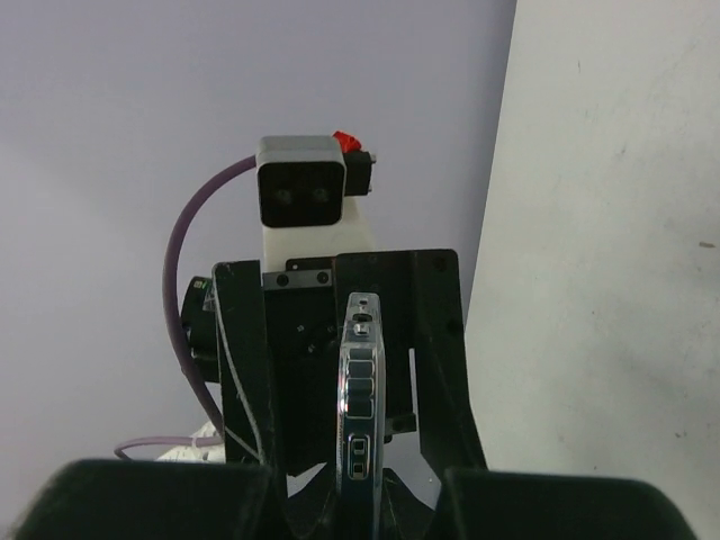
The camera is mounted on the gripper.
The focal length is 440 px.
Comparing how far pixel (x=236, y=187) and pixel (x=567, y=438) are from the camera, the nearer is pixel (x=567, y=438).
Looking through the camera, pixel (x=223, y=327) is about 171mm away.
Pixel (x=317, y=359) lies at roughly 207mm from the camera.
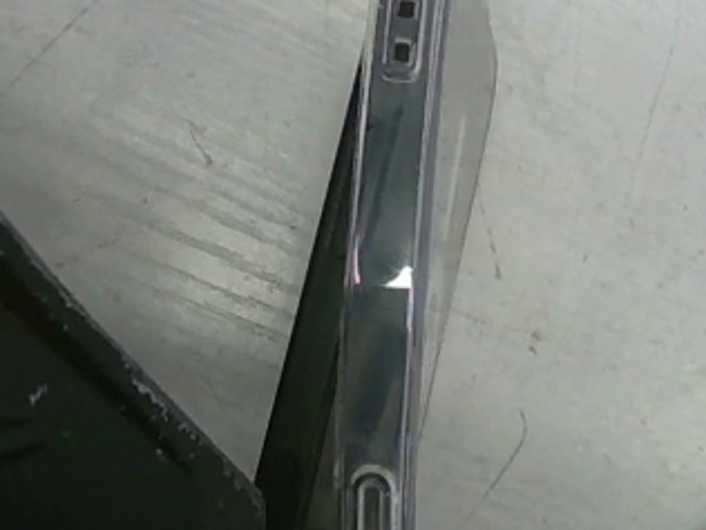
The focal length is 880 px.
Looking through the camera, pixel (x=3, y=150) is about 176mm away.
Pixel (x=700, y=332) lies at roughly 189mm from the camera.
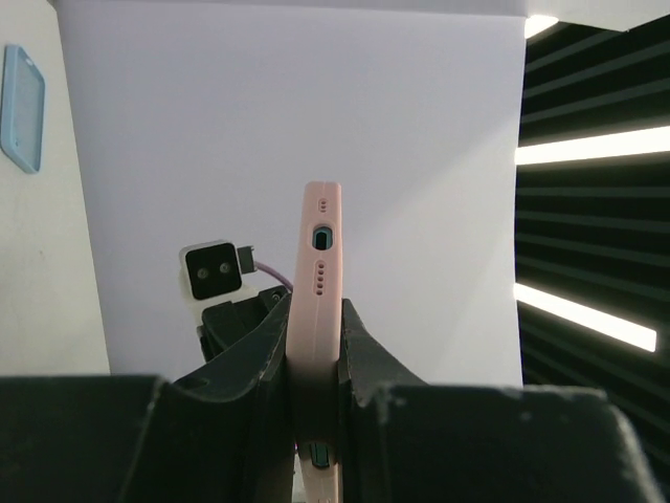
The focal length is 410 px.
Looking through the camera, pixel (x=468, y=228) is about 977mm away.
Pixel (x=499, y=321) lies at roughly 1023mm from the camera.
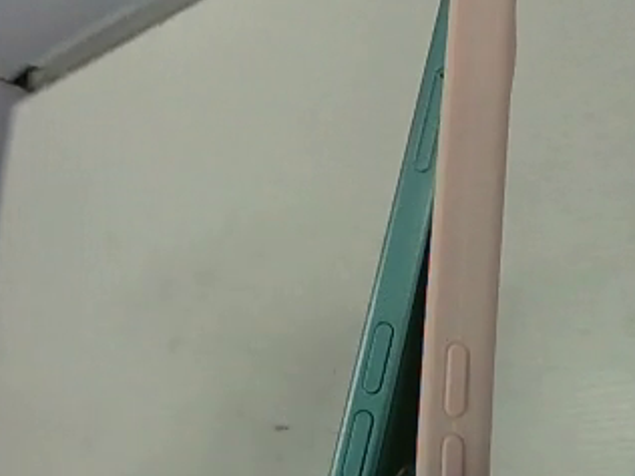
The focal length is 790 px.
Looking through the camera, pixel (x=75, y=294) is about 678mm away.
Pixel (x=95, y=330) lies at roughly 646mm from the camera.
